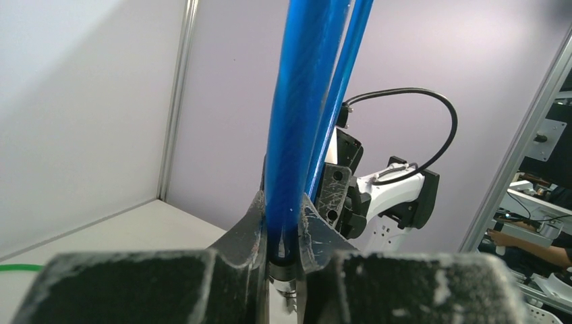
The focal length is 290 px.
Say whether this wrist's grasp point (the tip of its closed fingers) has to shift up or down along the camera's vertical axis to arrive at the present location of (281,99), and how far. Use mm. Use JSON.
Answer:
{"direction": "up", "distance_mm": 34}

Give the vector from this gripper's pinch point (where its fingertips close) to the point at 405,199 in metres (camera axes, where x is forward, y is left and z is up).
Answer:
(0.347, -0.204, -0.045)

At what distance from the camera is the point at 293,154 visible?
0.081 meters

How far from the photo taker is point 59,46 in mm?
641

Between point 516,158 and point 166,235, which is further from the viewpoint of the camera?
point 166,235

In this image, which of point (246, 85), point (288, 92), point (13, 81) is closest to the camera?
point (288, 92)

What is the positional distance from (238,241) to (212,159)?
3.245ft

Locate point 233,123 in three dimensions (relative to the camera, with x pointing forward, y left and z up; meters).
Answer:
(0.991, 0.183, 0.136)

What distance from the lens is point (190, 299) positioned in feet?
0.111

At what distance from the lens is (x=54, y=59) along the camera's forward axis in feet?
2.101

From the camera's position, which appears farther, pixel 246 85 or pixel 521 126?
pixel 246 85

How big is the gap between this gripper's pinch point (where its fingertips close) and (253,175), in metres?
0.860

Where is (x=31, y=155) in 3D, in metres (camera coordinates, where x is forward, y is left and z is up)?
(0.659, 0.588, 0.017)

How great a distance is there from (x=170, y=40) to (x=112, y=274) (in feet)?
3.457

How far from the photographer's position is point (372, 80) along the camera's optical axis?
2.712ft

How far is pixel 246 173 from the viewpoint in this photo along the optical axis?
100.7cm

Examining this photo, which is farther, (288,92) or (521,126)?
(521,126)

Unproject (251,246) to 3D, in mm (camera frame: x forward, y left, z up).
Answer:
(81, 10, -23)

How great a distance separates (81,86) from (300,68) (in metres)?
0.843

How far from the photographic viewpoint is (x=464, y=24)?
73.5cm

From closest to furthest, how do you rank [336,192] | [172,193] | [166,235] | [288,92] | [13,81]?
[288,92] → [336,192] → [13,81] → [166,235] → [172,193]

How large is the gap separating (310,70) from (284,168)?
0.029 metres

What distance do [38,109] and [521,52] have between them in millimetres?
1150

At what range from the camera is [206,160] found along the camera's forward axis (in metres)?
1.050

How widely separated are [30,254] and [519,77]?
1.276 meters

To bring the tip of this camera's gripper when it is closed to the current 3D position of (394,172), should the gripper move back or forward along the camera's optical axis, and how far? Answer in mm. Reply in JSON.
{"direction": "forward", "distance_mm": 357}

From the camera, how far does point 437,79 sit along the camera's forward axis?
0.776m
